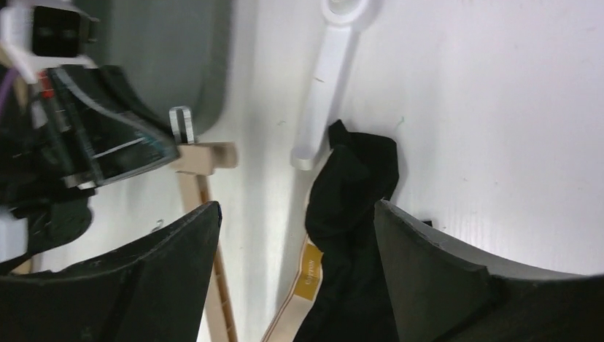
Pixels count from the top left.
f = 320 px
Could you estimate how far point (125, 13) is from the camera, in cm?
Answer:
approx. 48.7 centimetres
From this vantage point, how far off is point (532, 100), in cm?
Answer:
approx. 28.7 centimetres
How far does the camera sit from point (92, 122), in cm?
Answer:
approx. 25.0 centimetres
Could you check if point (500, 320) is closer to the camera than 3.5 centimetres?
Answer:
no
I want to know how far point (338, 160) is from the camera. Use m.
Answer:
approx. 0.284 metres
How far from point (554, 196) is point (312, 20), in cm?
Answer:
approx. 30.6 centimetres
